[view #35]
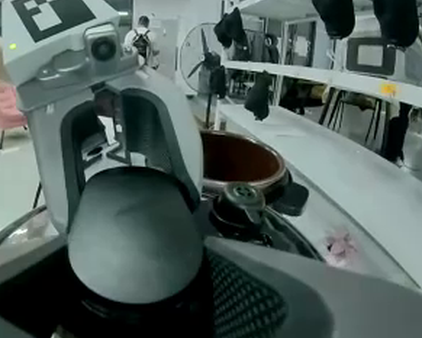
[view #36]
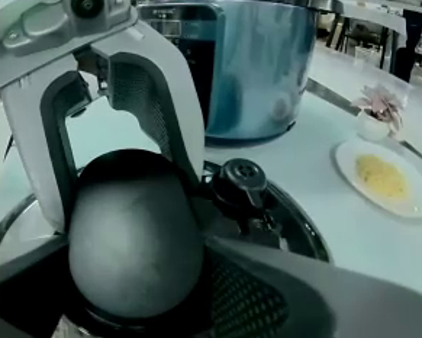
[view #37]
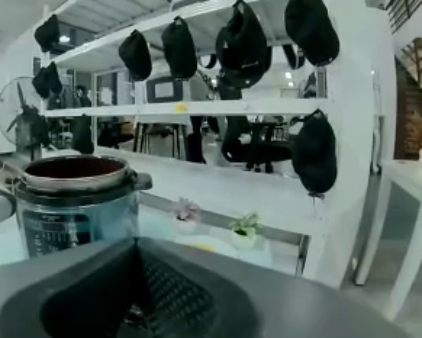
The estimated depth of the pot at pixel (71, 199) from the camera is 28.2 cm.
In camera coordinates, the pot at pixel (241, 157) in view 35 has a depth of 44.0 cm.
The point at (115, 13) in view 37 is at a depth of 138.9 cm.
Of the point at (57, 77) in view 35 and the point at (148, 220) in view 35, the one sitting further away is the point at (57, 77) in view 35.
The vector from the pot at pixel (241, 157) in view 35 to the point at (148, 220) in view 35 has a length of 36.3 cm.
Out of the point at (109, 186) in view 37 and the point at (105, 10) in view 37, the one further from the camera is the point at (105, 10) in view 37.
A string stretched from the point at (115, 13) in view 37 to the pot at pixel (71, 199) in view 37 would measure 179.7 cm.
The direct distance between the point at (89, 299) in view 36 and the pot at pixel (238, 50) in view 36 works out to 22.3 cm.
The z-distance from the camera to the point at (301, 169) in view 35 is 101.1 cm.
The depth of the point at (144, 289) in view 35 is 6.6 cm.
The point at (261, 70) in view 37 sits 75.3 cm from the camera.
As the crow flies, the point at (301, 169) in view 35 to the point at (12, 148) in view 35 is 283.5 cm.
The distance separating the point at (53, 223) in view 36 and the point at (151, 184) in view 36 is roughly 5.6 cm.
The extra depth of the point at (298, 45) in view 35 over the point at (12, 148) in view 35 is 364.2 cm.
